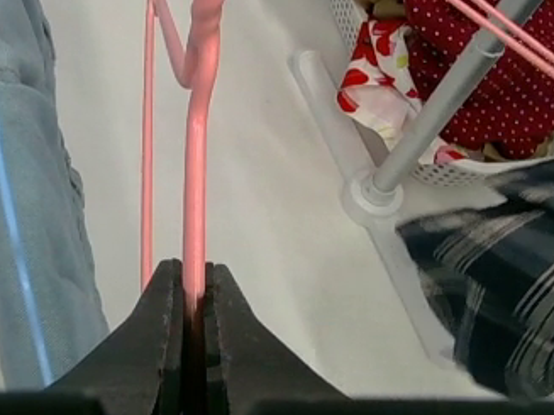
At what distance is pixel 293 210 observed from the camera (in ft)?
2.208

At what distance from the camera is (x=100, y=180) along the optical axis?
0.636 meters

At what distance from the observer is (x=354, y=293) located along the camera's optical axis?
0.649 meters

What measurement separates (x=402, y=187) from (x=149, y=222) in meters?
0.271

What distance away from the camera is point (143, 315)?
107 millimetres

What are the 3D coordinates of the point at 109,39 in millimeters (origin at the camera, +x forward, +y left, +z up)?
(714, 186, 186)

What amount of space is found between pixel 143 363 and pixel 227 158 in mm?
600

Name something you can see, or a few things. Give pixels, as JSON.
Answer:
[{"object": "faded denim garment", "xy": [29, 119]}, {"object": "thin pink wire hanger", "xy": [204, 34]}]

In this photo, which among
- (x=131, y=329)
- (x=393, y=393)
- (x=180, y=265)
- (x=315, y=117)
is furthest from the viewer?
(x=315, y=117)

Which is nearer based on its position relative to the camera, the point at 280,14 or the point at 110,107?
the point at 110,107

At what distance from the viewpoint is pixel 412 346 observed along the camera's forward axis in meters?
0.639

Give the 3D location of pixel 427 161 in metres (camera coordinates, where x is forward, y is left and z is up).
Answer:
(0.643, -0.141, 0.044)

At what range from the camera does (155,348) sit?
93 millimetres

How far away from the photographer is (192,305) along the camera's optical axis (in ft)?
0.380

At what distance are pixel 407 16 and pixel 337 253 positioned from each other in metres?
0.233

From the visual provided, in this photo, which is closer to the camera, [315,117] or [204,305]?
[204,305]

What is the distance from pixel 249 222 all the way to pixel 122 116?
0.570 feet

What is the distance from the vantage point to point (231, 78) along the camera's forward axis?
729 millimetres
